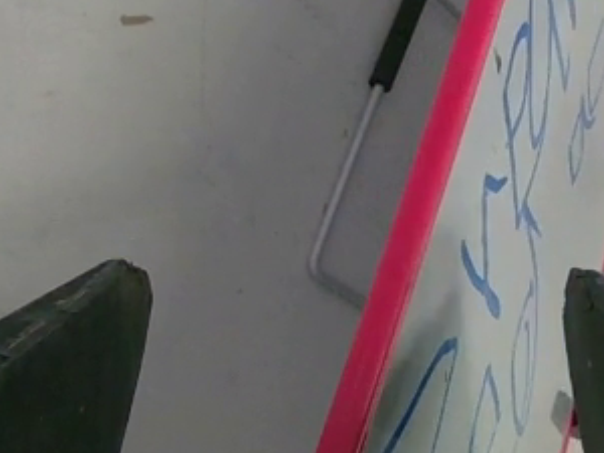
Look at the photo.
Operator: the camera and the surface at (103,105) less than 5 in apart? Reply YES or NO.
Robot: NO
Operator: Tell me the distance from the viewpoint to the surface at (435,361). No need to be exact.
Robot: 6 in
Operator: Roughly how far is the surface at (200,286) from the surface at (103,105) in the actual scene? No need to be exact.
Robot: 3 in
